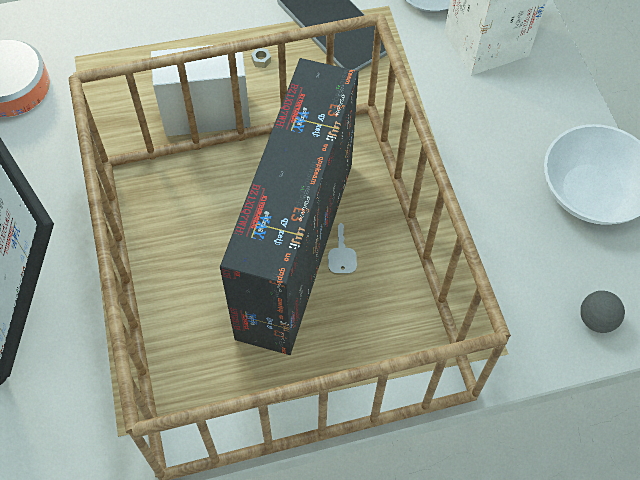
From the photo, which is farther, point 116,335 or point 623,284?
point 623,284

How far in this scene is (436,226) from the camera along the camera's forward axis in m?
0.795

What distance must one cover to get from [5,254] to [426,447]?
36.66 inches

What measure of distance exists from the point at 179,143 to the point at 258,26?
189mm

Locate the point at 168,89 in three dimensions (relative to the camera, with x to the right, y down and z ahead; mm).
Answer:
(-150, -149, 865)

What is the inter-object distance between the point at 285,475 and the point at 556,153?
0.785 metres

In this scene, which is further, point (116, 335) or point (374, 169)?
point (374, 169)

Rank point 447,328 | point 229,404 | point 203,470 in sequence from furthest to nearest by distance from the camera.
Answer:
1. point 447,328
2. point 203,470
3. point 229,404

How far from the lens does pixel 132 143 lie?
92.9 centimetres

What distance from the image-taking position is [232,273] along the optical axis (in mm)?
692

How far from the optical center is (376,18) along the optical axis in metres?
0.819

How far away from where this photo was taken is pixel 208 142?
3.011 ft

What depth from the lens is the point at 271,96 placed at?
3.151 feet

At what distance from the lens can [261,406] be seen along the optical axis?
654 mm

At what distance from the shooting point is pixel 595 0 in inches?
76.80

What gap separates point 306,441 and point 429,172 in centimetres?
31.4

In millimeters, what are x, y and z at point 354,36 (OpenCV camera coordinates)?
(39, -231, 991)
